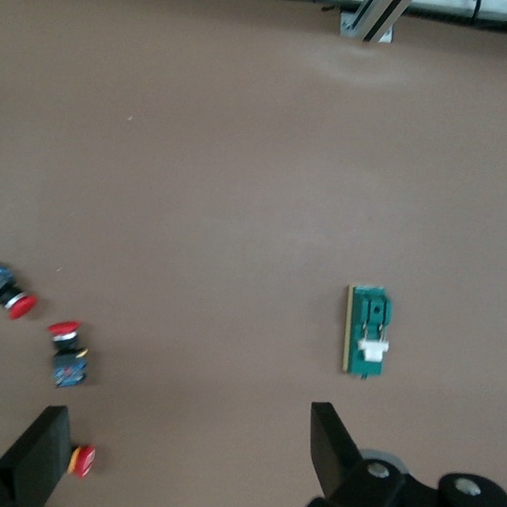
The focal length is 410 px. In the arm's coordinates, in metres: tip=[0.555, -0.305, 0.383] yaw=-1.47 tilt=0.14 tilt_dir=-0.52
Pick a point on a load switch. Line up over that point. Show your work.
Load switch: at (368, 332)
Spot straight below the gripper: (187, 312)
Error right in the picture ≈ 0.236 m
Error up in the picture ≈ -0.029 m
Picture right, in the arm's axes = (cos(yaw), sin(yaw)) = (cos(-1.47), sin(-1.47)) = (0.101, -0.995)
Picture up, in the arm's axes = (-sin(yaw), cos(yaw)) = (0.995, 0.101)
Move = error right * picture right + error up * picture up = 0.236 * (0.101, -0.995) + (-0.029) * (0.995, 0.101) = (-0.005, -0.238) m
Goal = tip + move = (0.555, -0.305) + (-0.005, -0.238) = (0.550, -0.543) m
Length of the move = sqrt((-0.005)^2 + (-0.238)^2) = 0.238 m
Lined up to begin with (within 0.02 m)? 0.238 >= 0.02, so no
